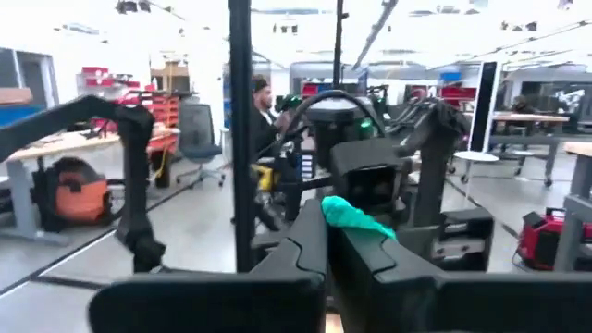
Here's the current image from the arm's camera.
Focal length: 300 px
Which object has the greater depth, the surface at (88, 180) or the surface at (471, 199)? The surface at (471, 199).
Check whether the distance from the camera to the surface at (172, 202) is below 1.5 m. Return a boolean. False
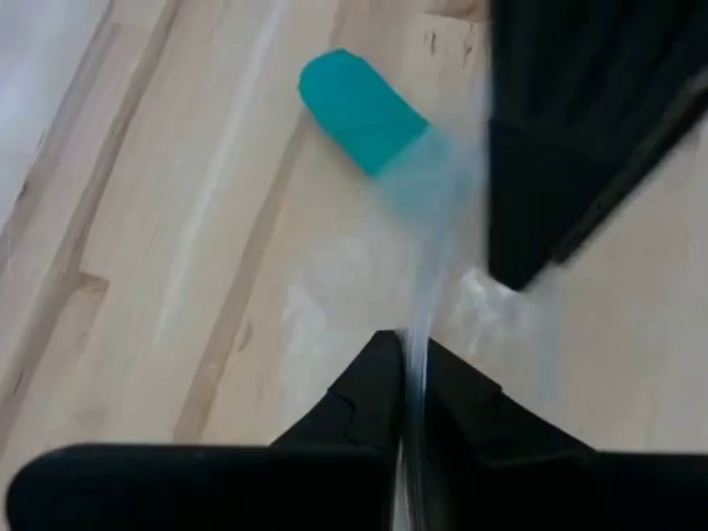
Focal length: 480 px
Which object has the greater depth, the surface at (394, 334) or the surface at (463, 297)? The surface at (463, 297).
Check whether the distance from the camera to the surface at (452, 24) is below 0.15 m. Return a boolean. False
